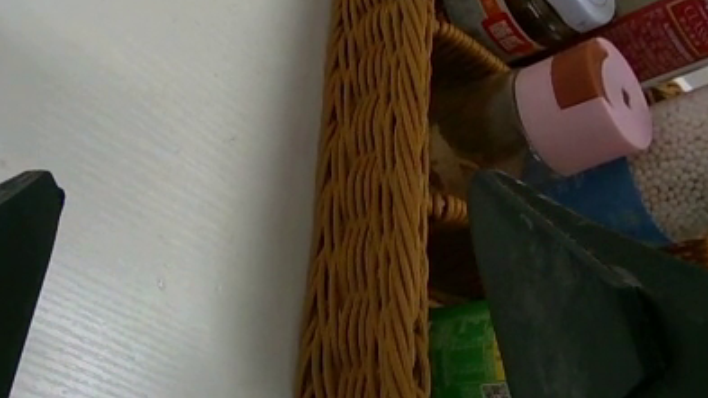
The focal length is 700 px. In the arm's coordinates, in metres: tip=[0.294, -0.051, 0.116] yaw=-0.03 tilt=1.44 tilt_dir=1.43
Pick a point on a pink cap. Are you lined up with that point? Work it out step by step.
Pink cap: at (580, 103)
Spot straight below the gripper: (49, 288)
Error right in the image ≈ 0.142 m
Error up in the image ≈ 0.070 m
Image right, in the arm's axes = (cos(yaw), sin(yaw)) = (cos(-0.03), sin(-0.03)) = (1.000, -0.030)
Image up, in the arm's axes = (-sin(yaw), cos(yaw)) = (0.030, 1.000)
Move = error right × image right + error up × image up = 0.142 × (1.000, -0.030) + 0.070 × (0.030, 1.000) = (0.144, 0.066) m
New position = tip + move = (0.294, -0.051) + (0.144, 0.066) = (0.438, 0.015) m
Length of the move = √(0.144² + 0.066²) = 0.158 m
Lined up (within 0.02 m)? 0.158 ≥ 0.02, so no
